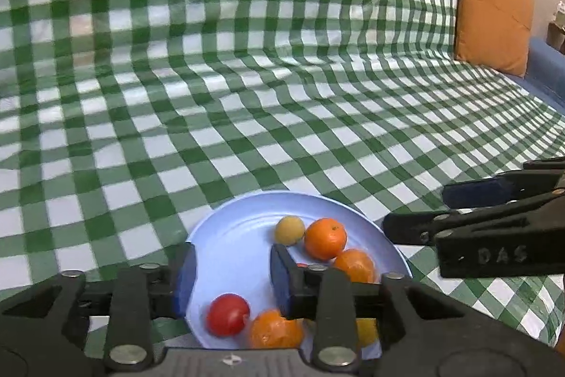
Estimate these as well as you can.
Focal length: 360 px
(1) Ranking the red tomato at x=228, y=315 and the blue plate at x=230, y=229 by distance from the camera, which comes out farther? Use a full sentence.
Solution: From the camera's viewpoint, the farther of the red tomato at x=228, y=315 and the blue plate at x=230, y=229 is the blue plate.
